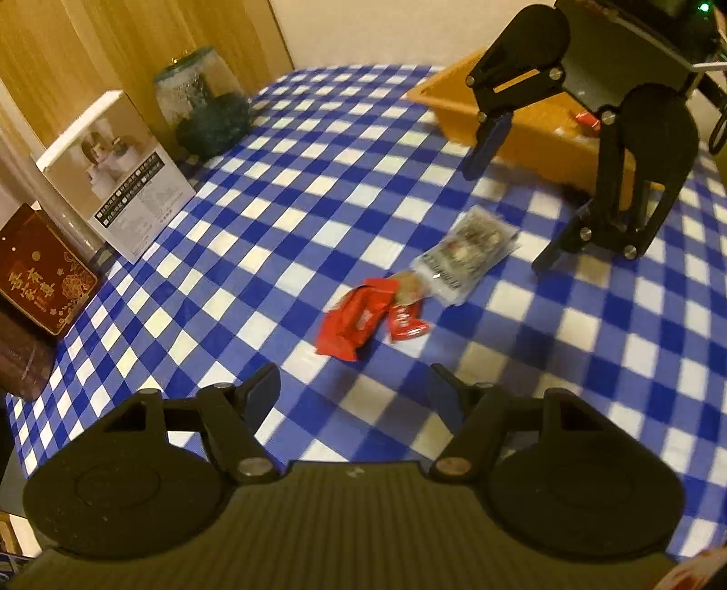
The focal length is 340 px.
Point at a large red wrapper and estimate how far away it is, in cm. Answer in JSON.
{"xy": [357, 317], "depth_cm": 22.4}
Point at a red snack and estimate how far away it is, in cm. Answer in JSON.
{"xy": [586, 119], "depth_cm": 27.6}
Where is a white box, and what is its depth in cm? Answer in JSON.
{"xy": [114, 177], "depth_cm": 31.1}
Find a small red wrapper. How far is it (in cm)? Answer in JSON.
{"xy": [407, 320], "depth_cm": 22.3}
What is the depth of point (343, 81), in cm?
51.9
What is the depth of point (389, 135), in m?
0.38
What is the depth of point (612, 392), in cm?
16.7
